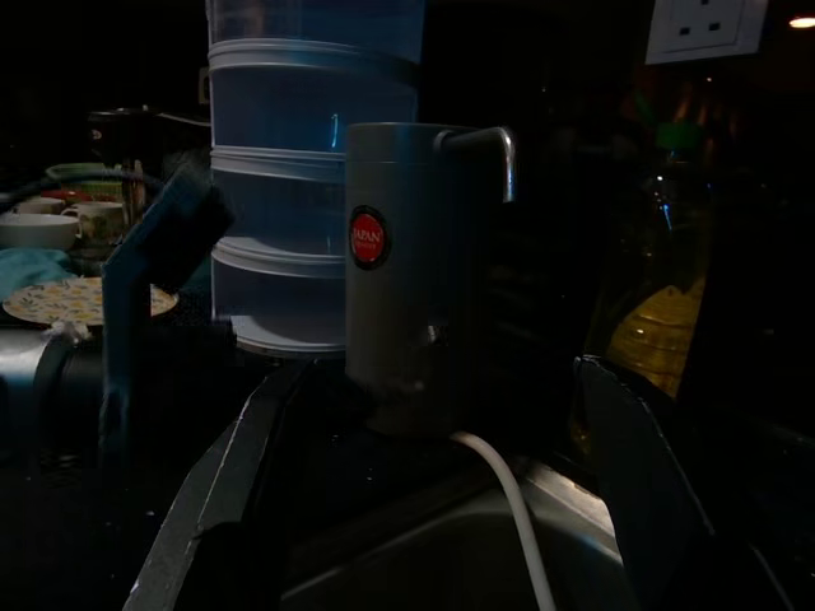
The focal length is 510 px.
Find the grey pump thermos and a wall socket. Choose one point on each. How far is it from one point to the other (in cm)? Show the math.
Grey pump thermos: pixel (408, 299), depth ≈ 38.0 cm
Wall socket: pixel (693, 29), depth ≈ 38.4 cm
Offset across the image ≈ 29.5 cm
Depth offset = 38.4 − 38.0 = 0.4 cm
Distance = √(offset across the image² + depth offset²) = √(29.5² + 0.4²) = 29.5 cm
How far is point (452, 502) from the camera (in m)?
0.385
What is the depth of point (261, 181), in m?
0.509
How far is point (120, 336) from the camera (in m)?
0.206
